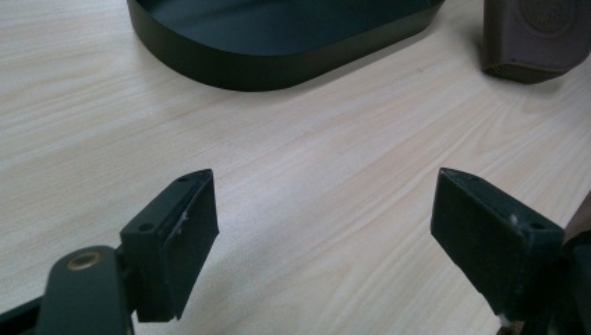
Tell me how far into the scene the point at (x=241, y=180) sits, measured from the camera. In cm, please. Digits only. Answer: 16.2
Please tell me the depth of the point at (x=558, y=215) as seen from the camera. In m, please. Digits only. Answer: 0.203
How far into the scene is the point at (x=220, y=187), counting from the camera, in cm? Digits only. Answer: 15.7
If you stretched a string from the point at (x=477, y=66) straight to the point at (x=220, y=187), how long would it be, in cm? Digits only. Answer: 25.8
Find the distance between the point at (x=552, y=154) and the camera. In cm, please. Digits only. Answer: 23.5
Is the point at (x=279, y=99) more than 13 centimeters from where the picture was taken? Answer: yes
